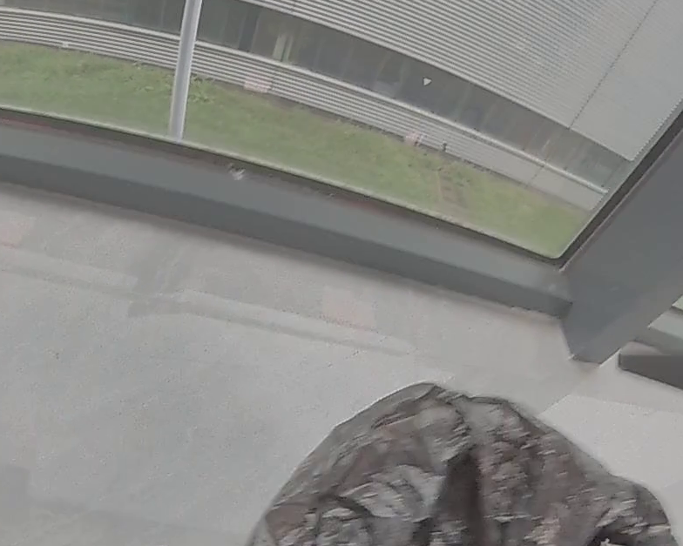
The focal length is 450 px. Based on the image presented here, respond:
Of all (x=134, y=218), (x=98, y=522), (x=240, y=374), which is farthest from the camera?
(x=134, y=218)

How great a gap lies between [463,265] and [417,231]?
8.0 centimetres

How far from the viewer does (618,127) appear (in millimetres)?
532

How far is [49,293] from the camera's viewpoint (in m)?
0.43

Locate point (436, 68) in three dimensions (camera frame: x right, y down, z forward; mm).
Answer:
(108, -241, 504)

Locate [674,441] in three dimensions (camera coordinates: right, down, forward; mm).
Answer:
(527, 257, 571)

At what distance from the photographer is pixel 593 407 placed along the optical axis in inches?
22.20

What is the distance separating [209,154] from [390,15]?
283mm

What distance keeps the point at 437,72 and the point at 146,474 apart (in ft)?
1.69

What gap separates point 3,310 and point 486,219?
62.0cm

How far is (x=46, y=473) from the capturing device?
0.32m

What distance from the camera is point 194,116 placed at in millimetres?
552

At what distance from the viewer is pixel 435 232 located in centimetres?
63.8

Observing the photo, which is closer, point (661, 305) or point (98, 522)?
point (98, 522)

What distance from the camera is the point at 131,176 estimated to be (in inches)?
20.68

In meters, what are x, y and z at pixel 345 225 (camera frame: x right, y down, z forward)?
(0.005, -0.061, 0.583)

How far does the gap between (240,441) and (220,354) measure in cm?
9.6

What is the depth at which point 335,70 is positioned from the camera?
20.16 inches

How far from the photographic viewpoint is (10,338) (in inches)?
15.16

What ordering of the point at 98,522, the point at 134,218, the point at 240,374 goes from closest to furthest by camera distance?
the point at 98,522 → the point at 240,374 → the point at 134,218

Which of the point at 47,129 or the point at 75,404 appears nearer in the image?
the point at 75,404

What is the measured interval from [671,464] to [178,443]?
2.208 ft

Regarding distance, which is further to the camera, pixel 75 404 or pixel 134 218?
pixel 134 218
